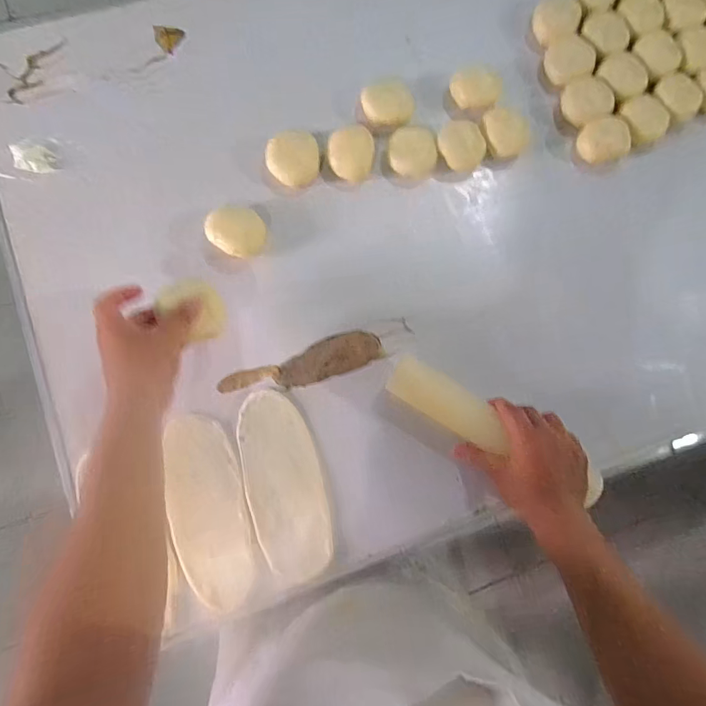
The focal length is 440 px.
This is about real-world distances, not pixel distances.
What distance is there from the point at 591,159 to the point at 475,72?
0.650 ft

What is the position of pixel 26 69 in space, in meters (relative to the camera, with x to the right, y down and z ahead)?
(-0.425, -0.370, 0.568)

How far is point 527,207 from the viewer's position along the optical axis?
23.65 inches

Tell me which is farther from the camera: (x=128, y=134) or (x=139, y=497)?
(x=128, y=134)

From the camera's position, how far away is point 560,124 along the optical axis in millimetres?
609

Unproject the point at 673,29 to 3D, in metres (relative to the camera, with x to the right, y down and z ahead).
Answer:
(0.461, -0.466, 0.629)

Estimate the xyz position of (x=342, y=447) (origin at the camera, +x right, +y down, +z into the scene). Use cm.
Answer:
(-1.2, 11.2, 52.2)

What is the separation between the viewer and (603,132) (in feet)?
1.931

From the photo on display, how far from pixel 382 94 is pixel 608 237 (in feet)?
1.202

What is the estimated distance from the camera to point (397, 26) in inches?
24.74

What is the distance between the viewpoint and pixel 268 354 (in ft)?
1.775

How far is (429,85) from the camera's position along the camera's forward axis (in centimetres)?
61.3

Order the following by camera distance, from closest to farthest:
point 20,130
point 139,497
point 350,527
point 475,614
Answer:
point 139,497 → point 475,614 → point 350,527 → point 20,130

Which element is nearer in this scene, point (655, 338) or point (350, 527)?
point (350, 527)

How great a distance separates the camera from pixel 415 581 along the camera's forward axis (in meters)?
0.479

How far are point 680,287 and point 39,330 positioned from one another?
0.808m

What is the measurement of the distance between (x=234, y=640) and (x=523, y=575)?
33.4cm

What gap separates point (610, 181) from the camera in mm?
603

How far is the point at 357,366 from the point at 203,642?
35.7 centimetres

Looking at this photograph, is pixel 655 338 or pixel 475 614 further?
pixel 655 338

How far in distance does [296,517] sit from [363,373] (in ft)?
0.602

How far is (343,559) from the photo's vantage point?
49.1 centimetres

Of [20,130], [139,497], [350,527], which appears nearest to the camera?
[139,497]
